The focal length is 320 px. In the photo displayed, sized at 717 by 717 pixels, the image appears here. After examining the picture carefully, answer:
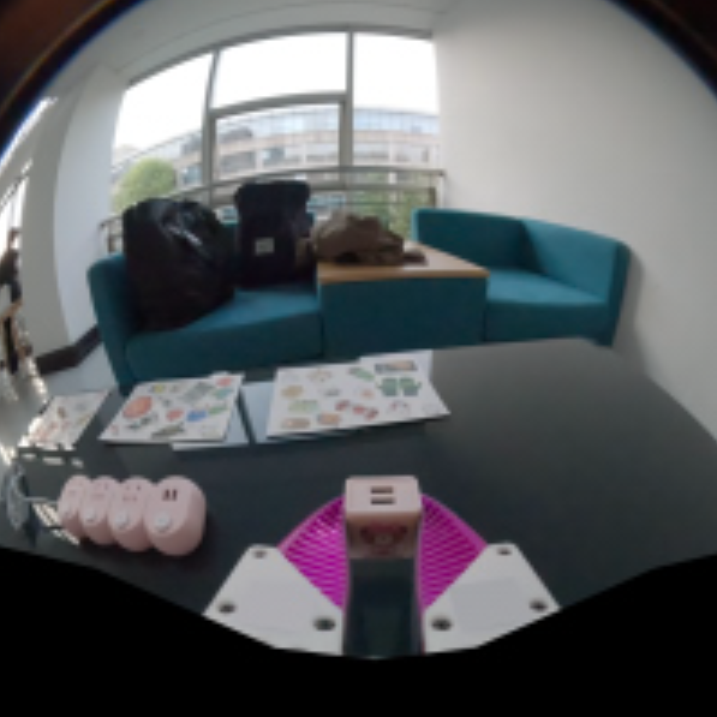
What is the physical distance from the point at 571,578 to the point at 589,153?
151.4 centimetres

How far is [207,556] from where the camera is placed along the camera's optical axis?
7.67 inches

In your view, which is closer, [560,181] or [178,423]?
[178,423]

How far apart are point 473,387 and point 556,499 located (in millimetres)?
200

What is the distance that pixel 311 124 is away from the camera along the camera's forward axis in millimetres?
2243

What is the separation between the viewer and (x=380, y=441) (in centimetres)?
32.0

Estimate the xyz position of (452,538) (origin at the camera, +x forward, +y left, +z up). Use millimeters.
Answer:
(105, -36, -70)

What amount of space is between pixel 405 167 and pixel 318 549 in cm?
291.4

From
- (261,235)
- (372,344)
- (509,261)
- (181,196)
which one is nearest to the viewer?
(372,344)

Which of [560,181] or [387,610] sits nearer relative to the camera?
[387,610]

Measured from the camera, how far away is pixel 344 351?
0.82 meters

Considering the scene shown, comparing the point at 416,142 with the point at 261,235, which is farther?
the point at 416,142

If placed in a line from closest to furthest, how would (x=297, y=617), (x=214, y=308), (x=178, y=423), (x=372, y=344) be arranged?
(x=297, y=617)
(x=178, y=423)
(x=372, y=344)
(x=214, y=308)

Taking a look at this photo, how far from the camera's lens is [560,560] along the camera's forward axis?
0.555 ft

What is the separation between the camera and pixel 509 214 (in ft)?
5.23

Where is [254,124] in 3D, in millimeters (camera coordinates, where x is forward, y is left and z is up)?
(2157, 994, 2168)

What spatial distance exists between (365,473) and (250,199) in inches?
45.18

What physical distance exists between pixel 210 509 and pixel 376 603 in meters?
0.17

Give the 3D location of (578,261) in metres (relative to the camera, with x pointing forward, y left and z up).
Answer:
(1.030, -0.905, 0.421)

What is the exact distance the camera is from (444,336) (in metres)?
0.85

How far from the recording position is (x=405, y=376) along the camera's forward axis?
0.43 meters

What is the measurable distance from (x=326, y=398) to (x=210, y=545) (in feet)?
0.75

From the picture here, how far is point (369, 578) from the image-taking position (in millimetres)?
185
